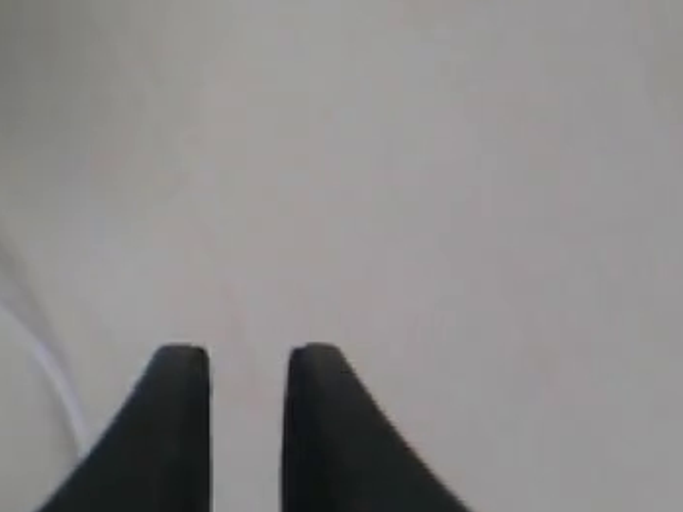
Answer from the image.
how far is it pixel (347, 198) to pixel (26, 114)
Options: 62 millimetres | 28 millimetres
62 millimetres
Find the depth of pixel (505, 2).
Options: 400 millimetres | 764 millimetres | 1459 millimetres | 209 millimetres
209 millimetres
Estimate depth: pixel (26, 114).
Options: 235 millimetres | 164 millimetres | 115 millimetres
164 millimetres
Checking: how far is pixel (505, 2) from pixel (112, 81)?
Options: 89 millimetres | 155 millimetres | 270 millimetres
89 millimetres
